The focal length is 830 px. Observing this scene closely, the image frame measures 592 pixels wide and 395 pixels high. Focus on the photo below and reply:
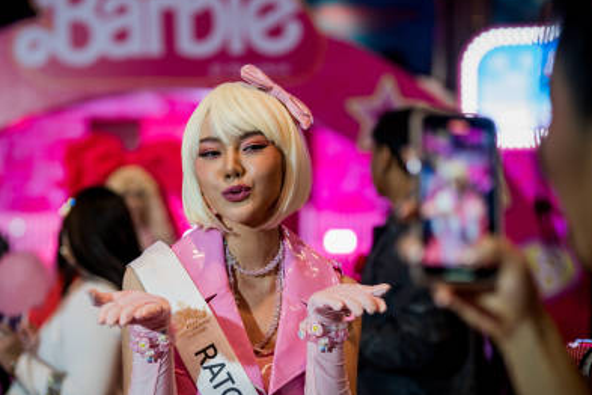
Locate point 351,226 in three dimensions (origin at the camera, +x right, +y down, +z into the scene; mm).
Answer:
(560, 297, 8416)

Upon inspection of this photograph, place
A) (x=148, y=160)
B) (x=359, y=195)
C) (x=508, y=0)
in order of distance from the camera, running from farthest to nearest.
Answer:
(x=508, y=0) → (x=359, y=195) → (x=148, y=160)

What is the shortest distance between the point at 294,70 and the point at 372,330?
369 centimetres

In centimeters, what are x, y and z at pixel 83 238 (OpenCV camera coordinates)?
(-71, 14, 273)

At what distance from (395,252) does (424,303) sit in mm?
205

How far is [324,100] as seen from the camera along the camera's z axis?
6.12m

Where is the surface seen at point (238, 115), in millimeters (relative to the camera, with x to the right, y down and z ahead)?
(-130, -187, 1871)

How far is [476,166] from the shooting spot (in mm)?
1049

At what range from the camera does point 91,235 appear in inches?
108

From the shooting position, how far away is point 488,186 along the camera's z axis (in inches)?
41.0

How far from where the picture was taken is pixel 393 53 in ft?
40.0

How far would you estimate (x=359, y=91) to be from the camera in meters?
6.17

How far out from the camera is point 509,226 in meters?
5.94

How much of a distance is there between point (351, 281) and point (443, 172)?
1084mm

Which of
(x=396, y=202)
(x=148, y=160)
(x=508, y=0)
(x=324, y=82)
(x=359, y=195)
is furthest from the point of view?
(x=508, y=0)

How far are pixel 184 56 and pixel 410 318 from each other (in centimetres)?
390

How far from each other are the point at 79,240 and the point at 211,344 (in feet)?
3.52

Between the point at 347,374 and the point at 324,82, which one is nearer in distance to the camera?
the point at 347,374

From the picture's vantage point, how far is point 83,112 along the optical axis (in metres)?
8.98

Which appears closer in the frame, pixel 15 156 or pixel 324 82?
pixel 324 82

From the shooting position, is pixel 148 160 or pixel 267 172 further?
pixel 148 160

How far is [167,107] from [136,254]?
6.00 metres

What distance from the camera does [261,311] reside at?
6.45 ft
